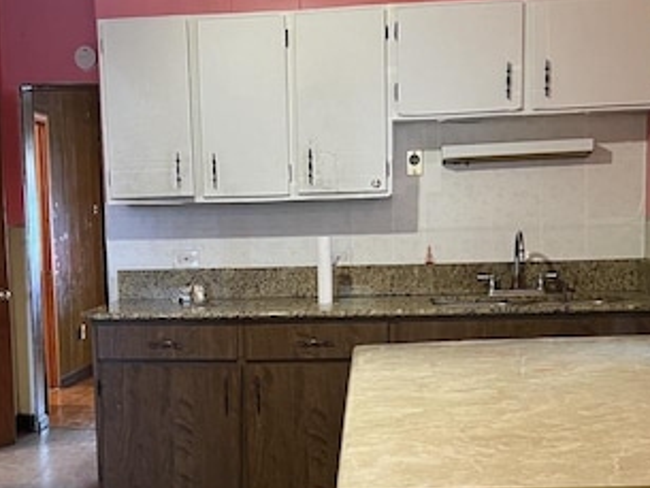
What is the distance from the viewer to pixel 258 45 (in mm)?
4282

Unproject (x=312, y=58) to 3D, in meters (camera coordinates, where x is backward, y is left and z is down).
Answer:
(-4.28, 0.06, -0.79)

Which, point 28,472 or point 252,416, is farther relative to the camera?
point 28,472

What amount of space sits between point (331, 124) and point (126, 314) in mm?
1206

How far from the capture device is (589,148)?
4.35 meters

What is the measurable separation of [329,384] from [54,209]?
4.31 metres

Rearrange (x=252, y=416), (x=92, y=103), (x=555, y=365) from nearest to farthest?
(x=555, y=365)
(x=252, y=416)
(x=92, y=103)

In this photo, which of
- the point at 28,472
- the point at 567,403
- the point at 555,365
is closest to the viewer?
the point at 567,403

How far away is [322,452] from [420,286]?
101 cm

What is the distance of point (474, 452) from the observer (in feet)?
5.84

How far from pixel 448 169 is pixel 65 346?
4301 millimetres

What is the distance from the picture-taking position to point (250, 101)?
14.1 feet

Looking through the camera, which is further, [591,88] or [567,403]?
[591,88]

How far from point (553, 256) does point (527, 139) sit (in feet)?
1.78

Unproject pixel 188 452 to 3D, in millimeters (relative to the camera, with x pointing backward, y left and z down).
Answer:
(-3950, 567, 869)

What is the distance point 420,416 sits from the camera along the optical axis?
2129 millimetres

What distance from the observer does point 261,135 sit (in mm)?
4296

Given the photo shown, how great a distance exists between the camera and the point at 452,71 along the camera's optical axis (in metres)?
4.27

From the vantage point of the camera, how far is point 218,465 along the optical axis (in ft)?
12.9

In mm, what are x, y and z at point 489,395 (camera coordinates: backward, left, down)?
(-2378, -399, 371)

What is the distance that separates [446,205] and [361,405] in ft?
7.74

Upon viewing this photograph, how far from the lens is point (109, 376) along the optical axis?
3.96 meters

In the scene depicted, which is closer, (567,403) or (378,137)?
(567,403)
